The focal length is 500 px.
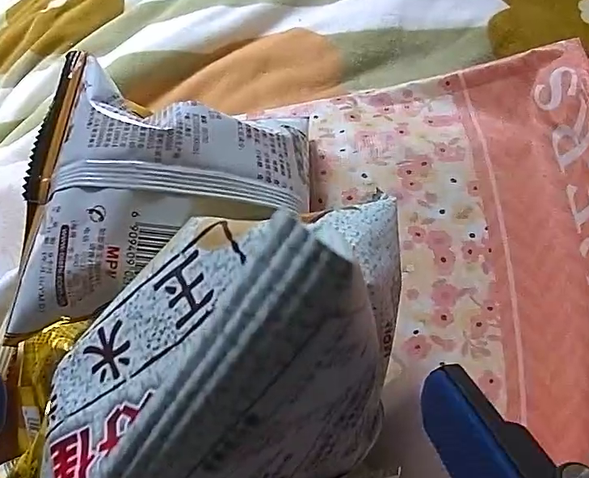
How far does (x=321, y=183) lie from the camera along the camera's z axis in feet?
0.71

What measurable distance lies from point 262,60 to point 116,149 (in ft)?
1.23

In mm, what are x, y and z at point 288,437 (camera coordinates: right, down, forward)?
(0, 35, 83)

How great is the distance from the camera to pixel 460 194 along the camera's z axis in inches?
8.04

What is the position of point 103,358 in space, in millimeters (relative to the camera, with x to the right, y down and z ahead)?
(-40, 26, 98)

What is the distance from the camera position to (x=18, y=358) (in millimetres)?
155

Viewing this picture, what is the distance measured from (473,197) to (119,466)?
177 mm

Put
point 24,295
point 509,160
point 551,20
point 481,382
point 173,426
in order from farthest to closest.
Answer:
point 551,20 → point 509,160 → point 481,382 → point 24,295 → point 173,426

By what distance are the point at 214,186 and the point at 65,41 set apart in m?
0.54

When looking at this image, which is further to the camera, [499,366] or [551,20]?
[551,20]

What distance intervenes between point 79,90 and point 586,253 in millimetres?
203

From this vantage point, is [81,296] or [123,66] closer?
[81,296]

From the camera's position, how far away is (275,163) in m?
0.17

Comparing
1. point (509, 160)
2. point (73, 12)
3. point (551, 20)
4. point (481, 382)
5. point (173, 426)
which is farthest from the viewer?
point (73, 12)

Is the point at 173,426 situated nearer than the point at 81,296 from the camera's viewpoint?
Yes

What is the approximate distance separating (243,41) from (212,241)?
45.2 cm

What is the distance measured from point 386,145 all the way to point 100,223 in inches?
5.25

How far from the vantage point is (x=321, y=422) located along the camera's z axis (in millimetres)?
86

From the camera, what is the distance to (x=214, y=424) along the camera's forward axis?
0.07 metres

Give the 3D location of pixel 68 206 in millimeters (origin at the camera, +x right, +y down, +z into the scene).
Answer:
(-69, -10, 141)

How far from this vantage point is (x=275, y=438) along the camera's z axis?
0.08 m

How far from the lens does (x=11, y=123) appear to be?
520 mm

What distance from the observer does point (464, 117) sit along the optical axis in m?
0.22
